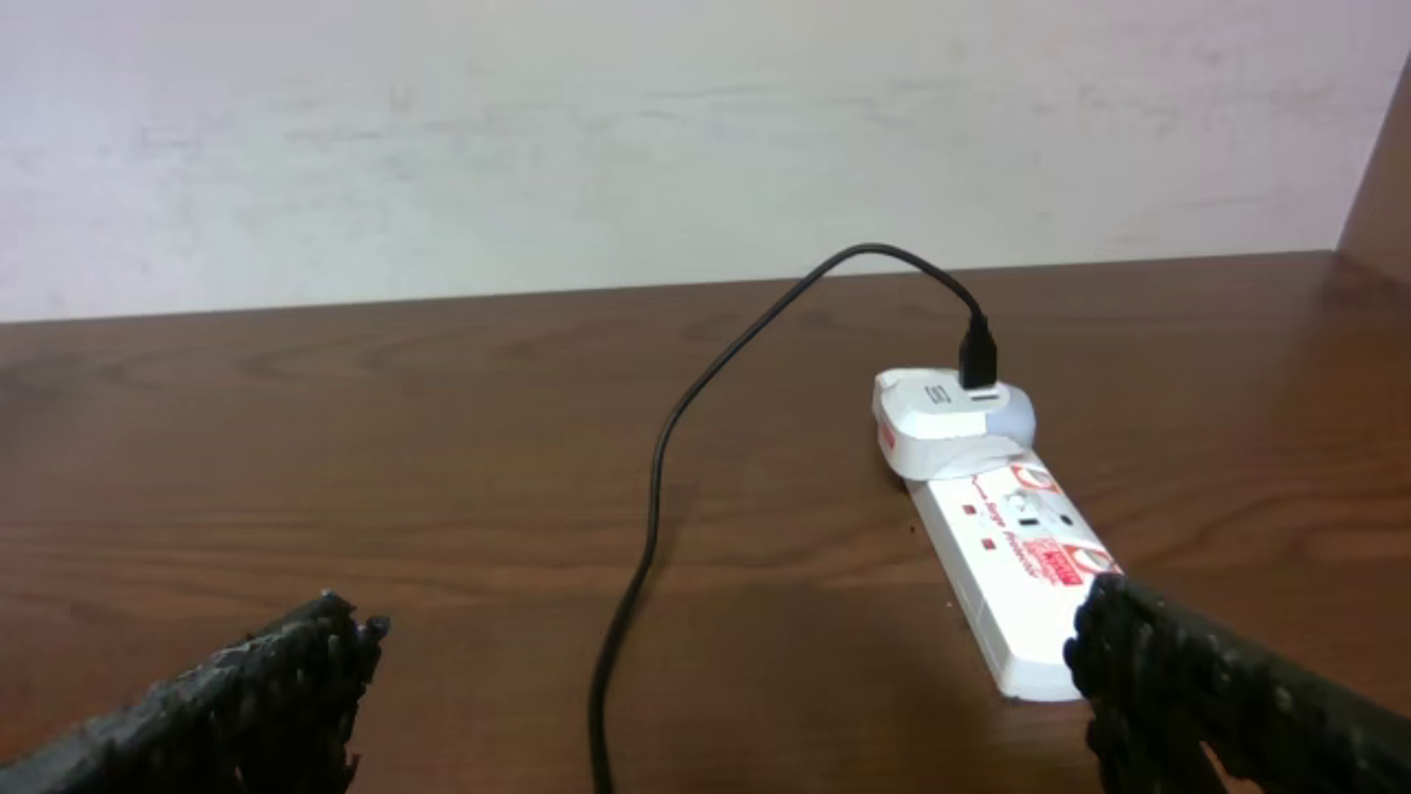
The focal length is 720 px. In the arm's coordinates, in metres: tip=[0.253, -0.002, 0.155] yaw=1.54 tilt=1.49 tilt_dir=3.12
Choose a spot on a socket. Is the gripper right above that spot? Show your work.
Socket: at (1019, 554)
Spot straight below the gripper: below the image
Error right in the image ≈ 0.122 m
Error up in the image ≈ 0.158 m
Image right, in the arm's axes = (cos(yaw), sin(yaw)) = (cos(1.54), sin(1.54)) = (0.031, 1.000)
Image up, in the arm's axes = (-sin(yaw), cos(yaw)) = (-1.000, 0.031)
Move = error right × image right + error up × image up = 0.122 × (0.031, 1.000) + 0.158 × (-1.000, 0.031) = (-0.154, 0.127) m
Target = tip + move = (0.253, -0.002) + (-0.154, 0.127) = (0.099, 0.125) m
Distance to move = √((-0.154)² + 0.127²) = 0.200 m
Lined up (within 0.02 m)? 0.200 ≥ 0.02, so no
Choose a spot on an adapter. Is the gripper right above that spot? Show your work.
Adapter: at (938, 413)
Spot straight below the gripper: below the image
Error right in the image ≈ 0.103 m
Error up in the image ≈ 0.220 m
Image right, in the arm's axes = (cos(yaw), sin(yaw)) = (cos(1.54), sin(1.54)) = (0.031, 1.000)
Image up, in the arm's axes = (-sin(yaw), cos(yaw)) = (-1.000, 0.031)
Move = error right × image right + error up × image up = 0.103 × (0.031, 1.000) + 0.220 × (-1.000, 0.031) = (-0.217, 0.110) m
Target = tip + move = (0.253, -0.002) + (-0.217, 0.110) = (0.036, 0.108) m
Distance to move = √((-0.217)² + 0.110²) = 0.243 m
Lined up (within 0.02 m)? 0.243 ≥ 0.02, so no
